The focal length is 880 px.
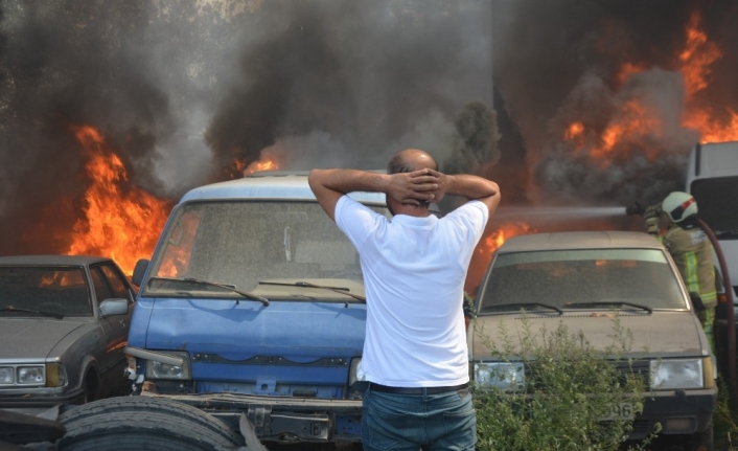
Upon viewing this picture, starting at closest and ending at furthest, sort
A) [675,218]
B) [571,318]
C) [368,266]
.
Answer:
[368,266] < [571,318] < [675,218]

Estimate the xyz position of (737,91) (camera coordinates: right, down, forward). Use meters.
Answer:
(8.23, -2.99, 19.56)

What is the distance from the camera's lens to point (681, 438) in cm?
602

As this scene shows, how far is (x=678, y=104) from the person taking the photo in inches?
789

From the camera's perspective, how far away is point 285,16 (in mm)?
25938

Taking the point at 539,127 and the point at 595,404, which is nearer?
the point at 595,404

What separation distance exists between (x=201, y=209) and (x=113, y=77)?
18747mm

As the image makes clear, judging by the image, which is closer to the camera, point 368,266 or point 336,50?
point 368,266

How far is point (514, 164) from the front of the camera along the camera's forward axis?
2189cm

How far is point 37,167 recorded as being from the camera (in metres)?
20.8

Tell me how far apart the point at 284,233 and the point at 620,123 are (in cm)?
1629

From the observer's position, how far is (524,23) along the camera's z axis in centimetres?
2236

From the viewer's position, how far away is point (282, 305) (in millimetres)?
5234

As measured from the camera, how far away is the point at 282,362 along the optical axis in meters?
5.04

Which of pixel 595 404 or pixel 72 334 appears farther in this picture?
pixel 72 334

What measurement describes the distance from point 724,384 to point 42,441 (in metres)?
5.89

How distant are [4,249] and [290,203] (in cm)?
1611

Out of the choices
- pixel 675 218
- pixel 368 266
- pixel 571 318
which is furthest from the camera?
pixel 675 218

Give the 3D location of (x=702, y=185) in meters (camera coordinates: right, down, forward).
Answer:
(4.01, -0.48, 10.53)

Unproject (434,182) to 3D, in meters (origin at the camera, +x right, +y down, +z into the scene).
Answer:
(0.23, -0.15, 3.13)

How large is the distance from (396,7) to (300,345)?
2129cm

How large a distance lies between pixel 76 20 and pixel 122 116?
105 inches

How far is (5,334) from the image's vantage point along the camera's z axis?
21.9 ft
